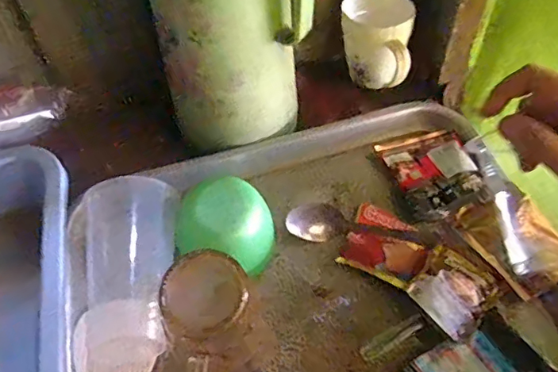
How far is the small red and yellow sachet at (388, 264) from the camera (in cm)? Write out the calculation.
Edges: (345, 241), (420, 271)
Real size ≈ 7.7 cm
Apparent size = sqrt((420 - 345)^2 + (271 - 241)^2) = 81 px
Focal length ≈ 500 px
Distance from the camera = focal length * real size / apparent size = 500 * 7.7 / 81 = 47.5 cm
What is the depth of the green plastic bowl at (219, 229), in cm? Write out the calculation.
Edges: (174, 229), (275, 229)
Real size ≈ 9.3 cm
Apparent size = 275 - 174 = 101 px
Distance from the camera = focal length * real size / apparent size = 500 * 9.3 / 101 = 46.0 cm
